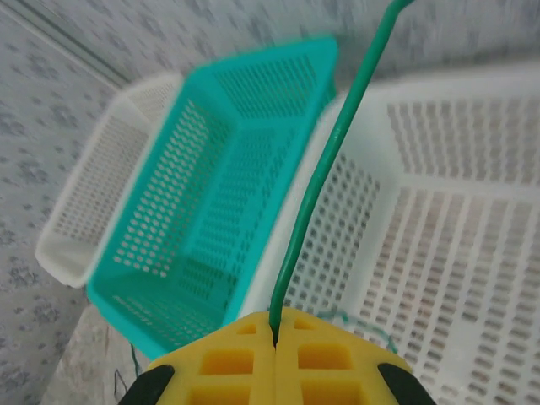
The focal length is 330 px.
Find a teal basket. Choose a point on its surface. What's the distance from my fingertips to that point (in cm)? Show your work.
Where the fingertips would meet: pixel (274, 327), depth ≈ 9.3 cm
Teal basket: pixel (180, 251), depth ≈ 48.3 cm
Ahead = object depth − fingertip depth = 48.3 − 9.3 = 39.0 cm
Right of the fingertips ≈ -13.3 cm
Down from the fingertips ≈ 3.5 cm
Total distance = √(ahead² + right² + down²) = √(39.0² + (-13.3)² + 3.5²) = 41.4 cm
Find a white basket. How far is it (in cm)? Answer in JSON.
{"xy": [68, 242], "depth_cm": 60.6}
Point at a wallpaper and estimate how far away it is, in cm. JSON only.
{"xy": [51, 100], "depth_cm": 58.9}
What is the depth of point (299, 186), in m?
0.28
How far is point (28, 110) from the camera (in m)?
0.56
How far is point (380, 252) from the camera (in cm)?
31.4
